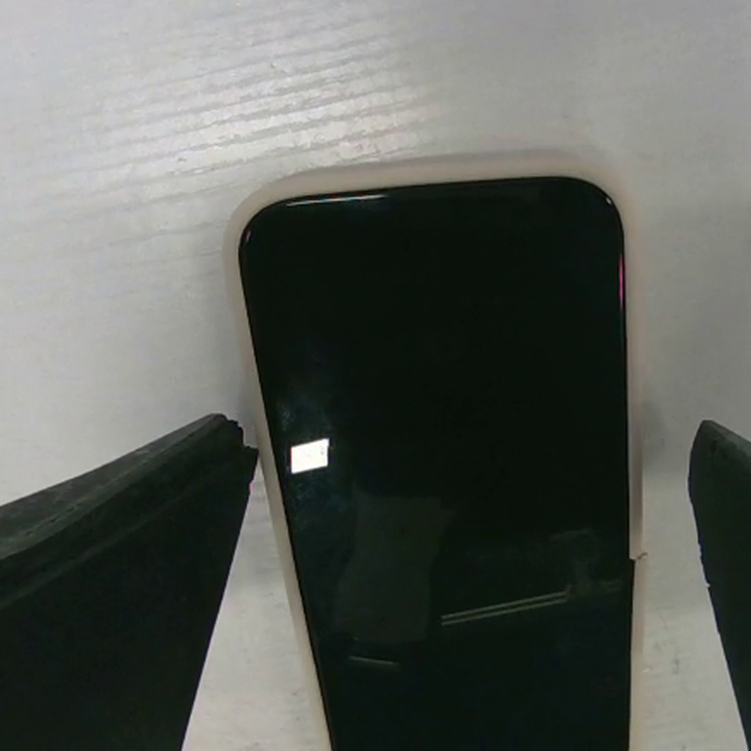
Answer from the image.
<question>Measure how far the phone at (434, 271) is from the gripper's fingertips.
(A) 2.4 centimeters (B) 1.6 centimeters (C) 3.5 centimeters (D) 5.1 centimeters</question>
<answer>(C)</answer>
